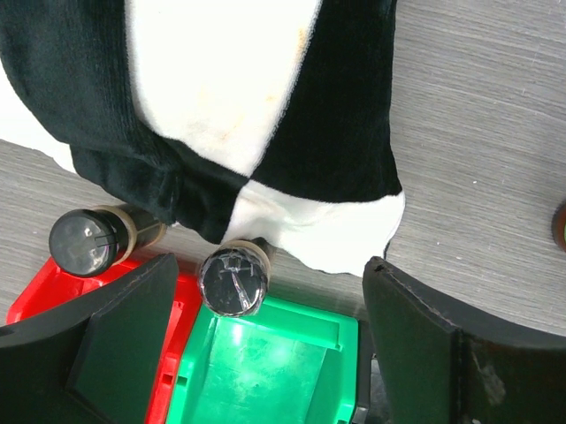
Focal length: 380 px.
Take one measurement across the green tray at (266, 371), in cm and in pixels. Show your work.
Real size: about 12.4 cm
Edge pixels: (181, 360), (356, 360)
Apparent size = 356 - 181 = 175 px
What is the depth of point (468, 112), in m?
0.305
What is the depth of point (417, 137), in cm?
31.0
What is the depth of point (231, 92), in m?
0.168
